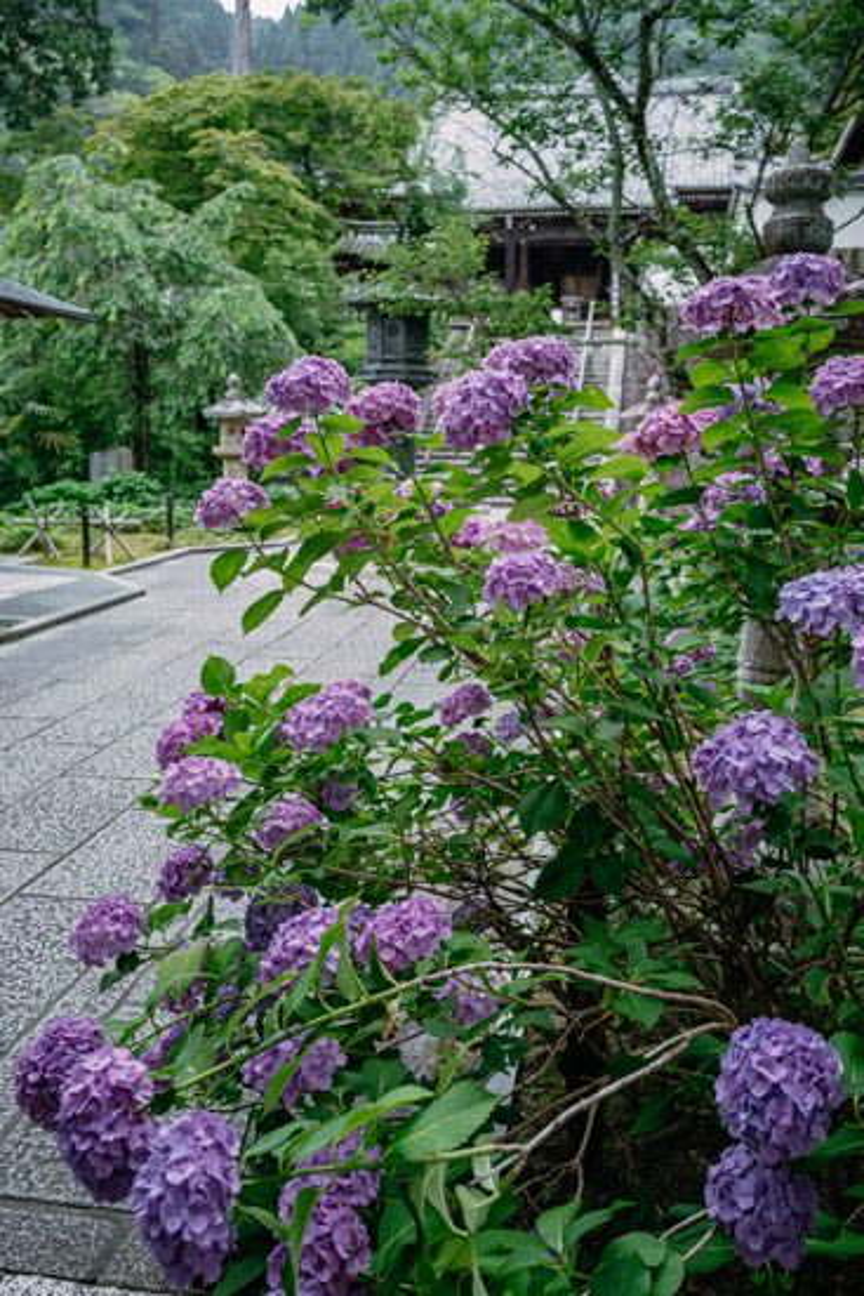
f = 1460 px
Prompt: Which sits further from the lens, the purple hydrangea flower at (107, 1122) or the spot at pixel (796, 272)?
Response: The spot at pixel (796, 272).

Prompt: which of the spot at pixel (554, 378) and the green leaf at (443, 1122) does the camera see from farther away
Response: The spot at pixel (554, 378).

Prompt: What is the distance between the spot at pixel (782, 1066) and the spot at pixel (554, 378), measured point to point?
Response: Roughly 1.28 m.

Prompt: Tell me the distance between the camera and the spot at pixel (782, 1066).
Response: Roughly 1.62 m.

